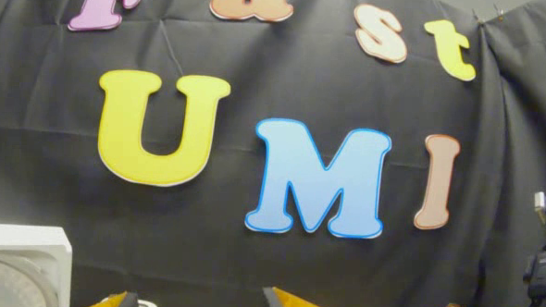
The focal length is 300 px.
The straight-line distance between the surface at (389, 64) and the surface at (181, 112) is 656 mm.
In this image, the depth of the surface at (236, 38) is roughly 789 mm.
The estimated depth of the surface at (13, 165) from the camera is 605 mm.
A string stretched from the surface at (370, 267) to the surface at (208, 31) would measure 915 mm.
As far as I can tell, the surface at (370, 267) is 802 mm from the camera.
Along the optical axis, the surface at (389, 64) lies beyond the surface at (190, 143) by 129 mm.
